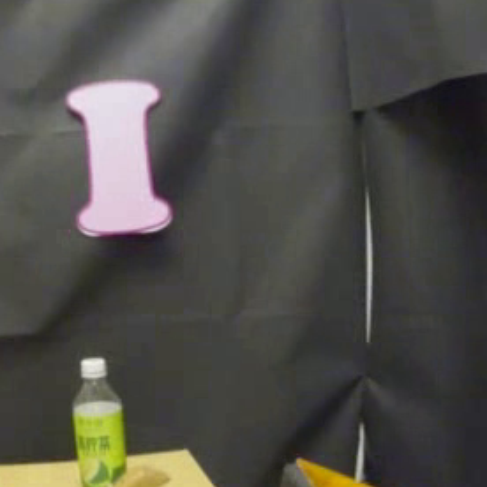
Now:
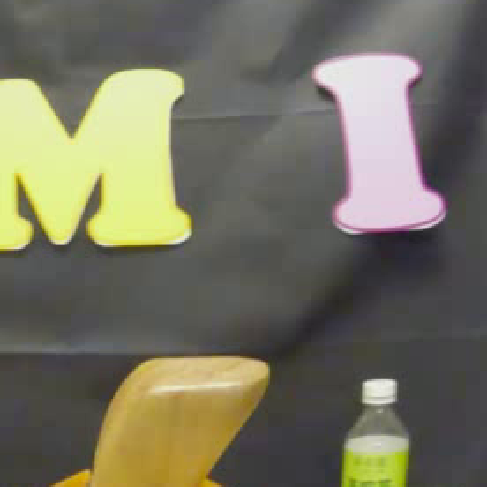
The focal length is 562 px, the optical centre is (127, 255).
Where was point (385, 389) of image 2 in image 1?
[97, 365]
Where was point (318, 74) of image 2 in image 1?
[70, 99]
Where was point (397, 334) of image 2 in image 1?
[136, 319]
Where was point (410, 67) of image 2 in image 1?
[151, 93]
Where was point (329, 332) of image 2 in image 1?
[78, 318]
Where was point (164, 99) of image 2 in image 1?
out of view
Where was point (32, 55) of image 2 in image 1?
out of view
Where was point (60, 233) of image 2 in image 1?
out of view
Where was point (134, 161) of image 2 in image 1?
out of view
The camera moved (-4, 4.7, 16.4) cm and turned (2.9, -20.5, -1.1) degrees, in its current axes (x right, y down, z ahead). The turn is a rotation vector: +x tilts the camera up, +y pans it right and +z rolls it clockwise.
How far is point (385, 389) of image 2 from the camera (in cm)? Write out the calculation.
Same point in image 1: (97, 365)
Lens distortion: too large to triangulate
Depth: about 45.3 cm
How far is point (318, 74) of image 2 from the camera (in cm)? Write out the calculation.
Same point in image 1: (70, 99)
Lens distortion: too large to triangulate
Depth: about 76.7 cm
